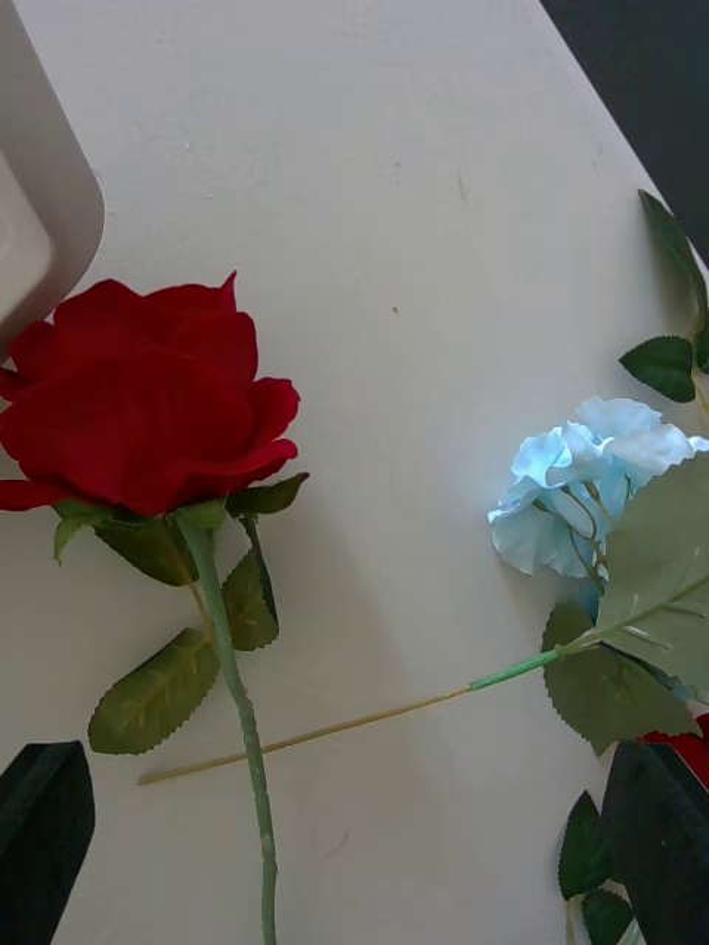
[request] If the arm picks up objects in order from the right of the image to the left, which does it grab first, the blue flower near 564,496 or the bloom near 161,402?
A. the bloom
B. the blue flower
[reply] B.
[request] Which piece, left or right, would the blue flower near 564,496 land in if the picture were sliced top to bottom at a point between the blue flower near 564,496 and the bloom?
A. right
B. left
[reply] A.
